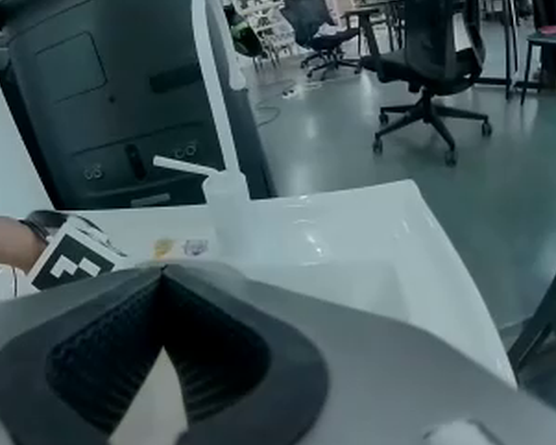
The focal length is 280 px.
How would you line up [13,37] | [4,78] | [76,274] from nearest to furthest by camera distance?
1. [76,274]
2. [13,37]
3. [4,78]

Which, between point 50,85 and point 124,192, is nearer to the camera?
point 50,85

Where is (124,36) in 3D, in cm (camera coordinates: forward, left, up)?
(39.0, 27.2, 34.8)

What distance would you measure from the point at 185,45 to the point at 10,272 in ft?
1.85

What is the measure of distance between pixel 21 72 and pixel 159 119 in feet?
1.17

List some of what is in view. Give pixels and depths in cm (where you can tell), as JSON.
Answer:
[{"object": "handle", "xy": [146, 442]}, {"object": "white pump bottle", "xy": [220, 181], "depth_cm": 33.8}, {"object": "sink", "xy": [366, 229], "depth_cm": 40.4}, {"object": "black bin", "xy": [111, 84], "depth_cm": 43.5}]

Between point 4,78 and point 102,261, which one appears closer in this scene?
point 102,261

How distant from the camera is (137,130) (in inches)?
19.86

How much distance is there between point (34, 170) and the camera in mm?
455

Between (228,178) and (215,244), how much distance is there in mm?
128

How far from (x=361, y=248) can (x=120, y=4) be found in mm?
575

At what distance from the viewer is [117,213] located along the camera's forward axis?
19.22 inches

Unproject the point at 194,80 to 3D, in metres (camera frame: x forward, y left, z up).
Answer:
(0.487, 0.151, 0.277)

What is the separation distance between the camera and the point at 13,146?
393 millimetres

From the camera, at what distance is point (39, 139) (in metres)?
0.47

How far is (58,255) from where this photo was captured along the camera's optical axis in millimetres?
182

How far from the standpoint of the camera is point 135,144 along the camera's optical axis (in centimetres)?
52.1

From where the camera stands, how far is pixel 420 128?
168.9cm
